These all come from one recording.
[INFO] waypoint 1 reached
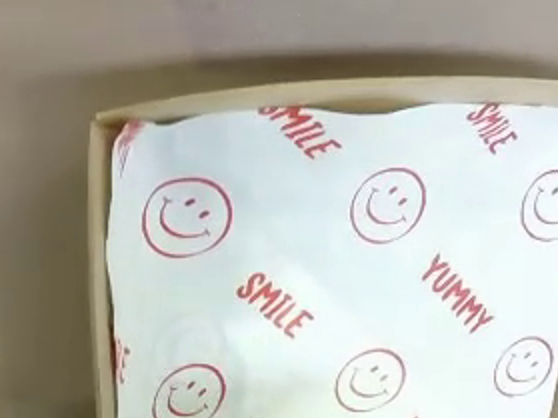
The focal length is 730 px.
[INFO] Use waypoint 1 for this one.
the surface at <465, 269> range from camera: 17 centimetres.
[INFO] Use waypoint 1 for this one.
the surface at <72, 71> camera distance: 13 centimetres.
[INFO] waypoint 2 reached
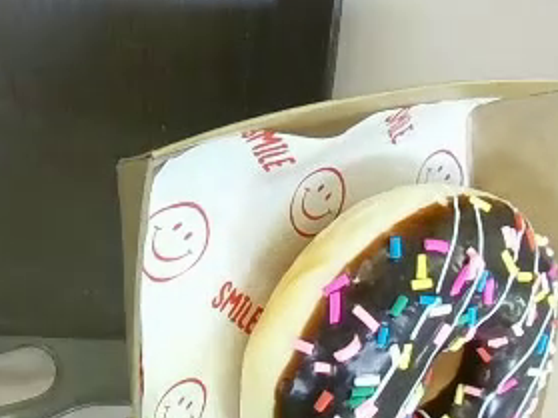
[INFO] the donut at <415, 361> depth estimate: 16 centimetres.
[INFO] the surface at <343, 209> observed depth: 16 centimetres.
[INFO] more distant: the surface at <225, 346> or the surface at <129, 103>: The surface at <129, 103>.
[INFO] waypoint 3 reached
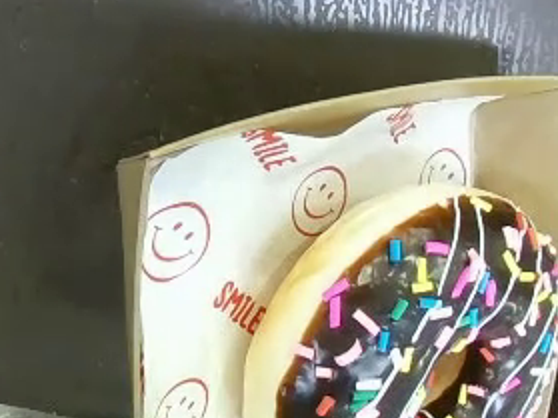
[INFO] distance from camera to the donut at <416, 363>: 16 centimetres.
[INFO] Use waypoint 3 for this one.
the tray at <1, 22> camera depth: 19 centimetres.
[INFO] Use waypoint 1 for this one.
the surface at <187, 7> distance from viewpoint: 14 centimetres.
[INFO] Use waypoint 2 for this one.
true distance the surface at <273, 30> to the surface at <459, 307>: 15 centimetres.
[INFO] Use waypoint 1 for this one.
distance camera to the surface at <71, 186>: 14 centimetres.
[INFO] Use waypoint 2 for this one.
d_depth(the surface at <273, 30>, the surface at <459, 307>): 12 centimetres.
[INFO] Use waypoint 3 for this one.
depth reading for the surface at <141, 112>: 20 centimetres.
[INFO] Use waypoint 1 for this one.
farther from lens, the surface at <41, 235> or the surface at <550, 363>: The surface at <550, 363>.
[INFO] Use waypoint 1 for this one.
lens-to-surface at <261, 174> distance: 15 centimetres.
